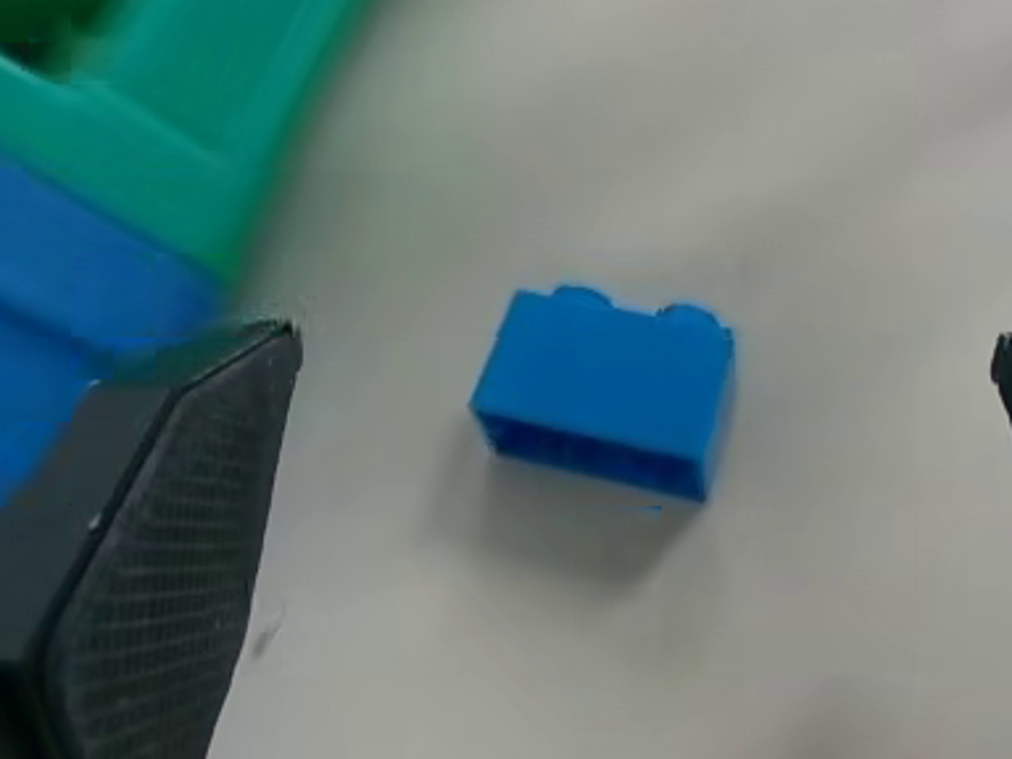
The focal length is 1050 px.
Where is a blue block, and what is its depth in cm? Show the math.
Pixel: (604, 388)
Edges: (490, 356), (726, 410)
Apparent size = √((726 - 490)² + (410 - 356)²) = 242 px
Physical size ≈ 3.5 cm
Depth = focal length · physical size / apparent size = 1050 · 3.5 / 242 = 15.2 cm
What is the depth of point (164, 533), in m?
0.069
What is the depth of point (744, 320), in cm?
16.1
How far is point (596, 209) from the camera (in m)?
0.179
